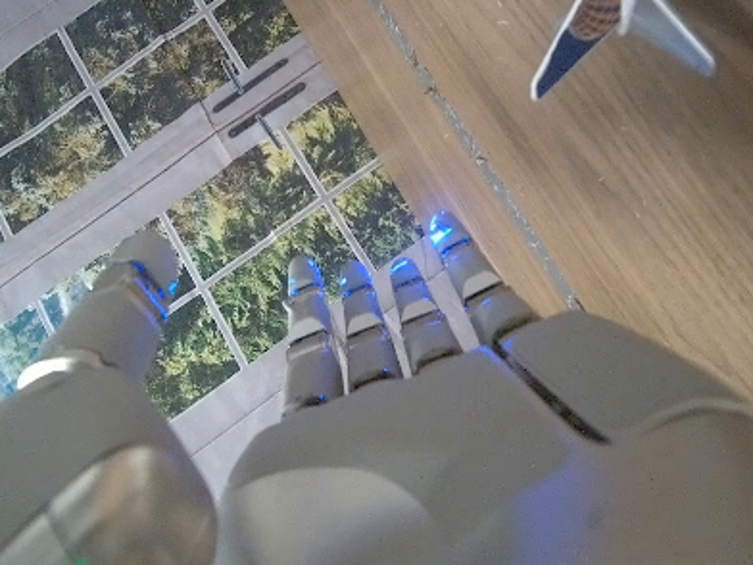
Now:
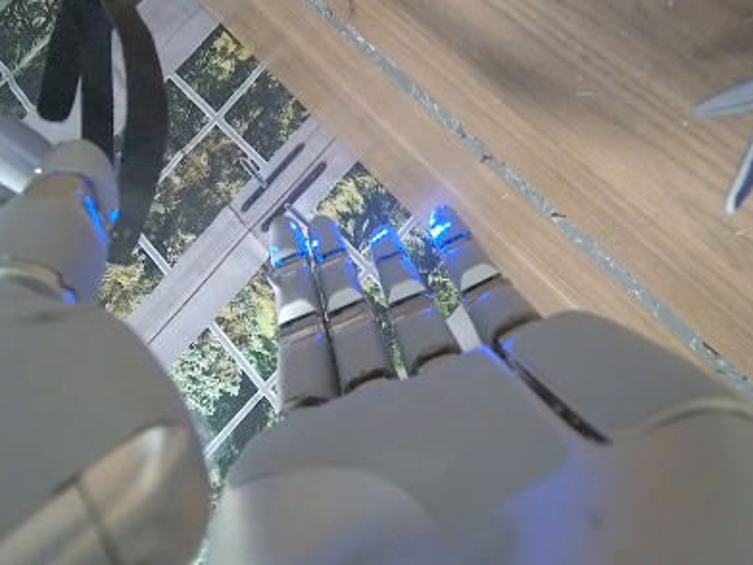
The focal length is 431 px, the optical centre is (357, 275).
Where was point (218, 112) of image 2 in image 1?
[208, 5]
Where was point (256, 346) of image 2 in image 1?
[201, 246]
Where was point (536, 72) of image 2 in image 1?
out of view
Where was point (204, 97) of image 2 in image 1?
out of view
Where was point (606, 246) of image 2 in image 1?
[514, 194]
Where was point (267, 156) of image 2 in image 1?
[249, 63]
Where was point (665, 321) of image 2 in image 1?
[552, 277]
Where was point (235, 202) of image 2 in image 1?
[207, 101]
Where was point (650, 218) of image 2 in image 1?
[543, 162]
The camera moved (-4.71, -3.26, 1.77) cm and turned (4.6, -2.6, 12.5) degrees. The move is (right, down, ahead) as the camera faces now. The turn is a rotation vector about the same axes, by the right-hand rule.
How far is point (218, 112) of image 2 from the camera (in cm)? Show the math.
In image 1: (208, 5)
Lens distortion: small, but non-square pixels can throw off triangulation
Depth ≈ 65.4 cm
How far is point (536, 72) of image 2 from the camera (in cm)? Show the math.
In image 1: out of view, so can't triangulate
Depth ≈ 20.5 cm
